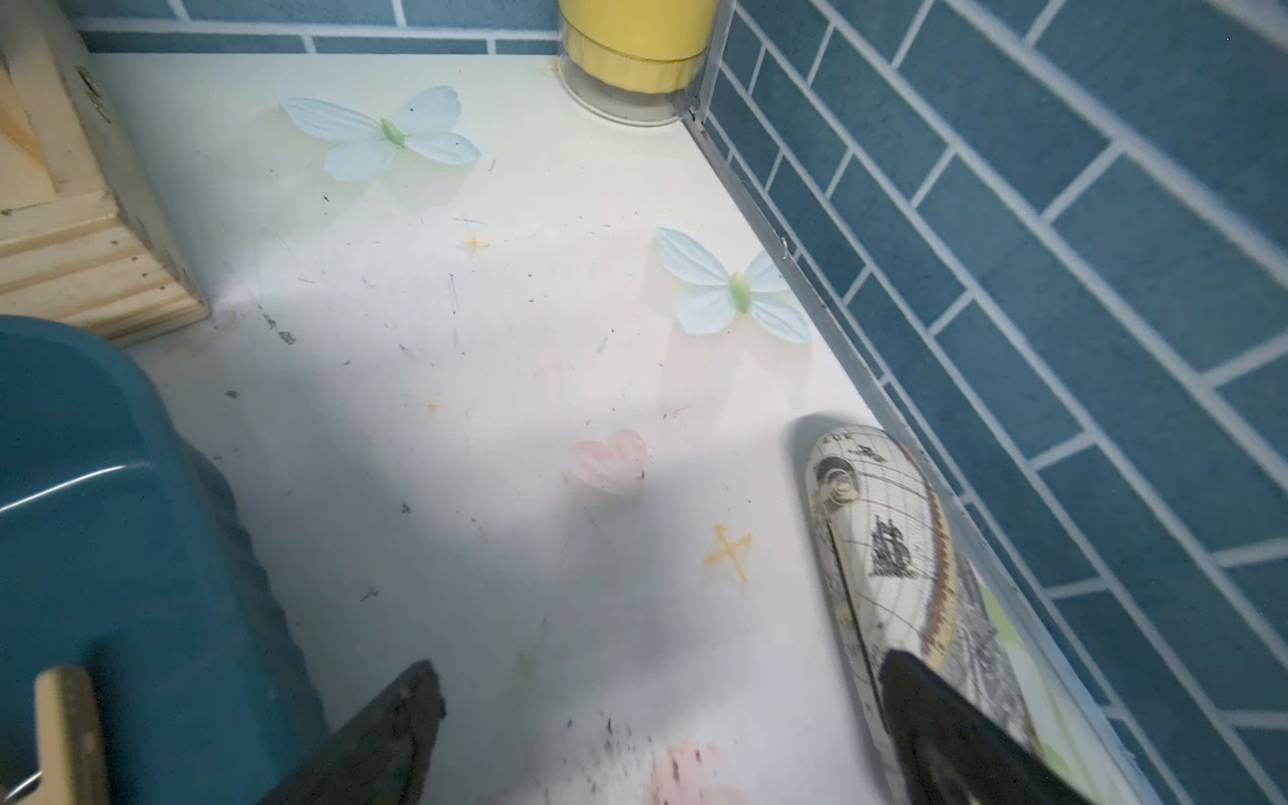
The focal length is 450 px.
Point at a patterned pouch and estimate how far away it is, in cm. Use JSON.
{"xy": [884, 545], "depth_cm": 18.9}
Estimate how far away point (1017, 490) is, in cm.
27.0
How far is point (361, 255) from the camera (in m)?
0.241
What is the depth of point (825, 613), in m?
0.201
